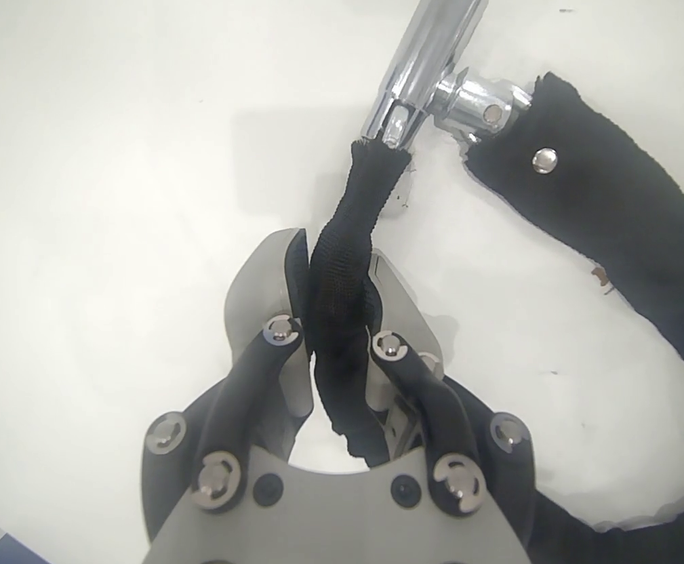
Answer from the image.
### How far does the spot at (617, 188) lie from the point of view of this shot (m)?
Roughly 0.090 metres.

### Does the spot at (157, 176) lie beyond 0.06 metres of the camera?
Yep.

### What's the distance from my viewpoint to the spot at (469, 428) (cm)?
Approximately 7.2 centimetres.

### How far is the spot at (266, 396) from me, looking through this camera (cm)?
Looks like 7.8 centimetres.

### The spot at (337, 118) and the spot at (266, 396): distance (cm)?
That's roughly 9.0 centimetres.

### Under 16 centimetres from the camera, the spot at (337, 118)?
Yep.

